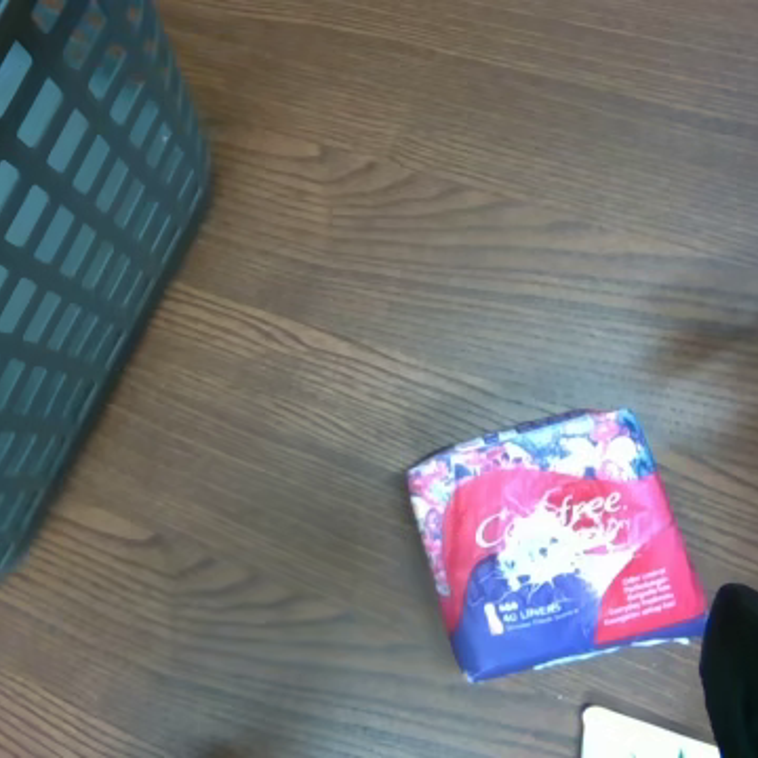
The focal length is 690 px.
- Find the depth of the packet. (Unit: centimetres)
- 36 cm.
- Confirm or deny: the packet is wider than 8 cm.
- Yes.
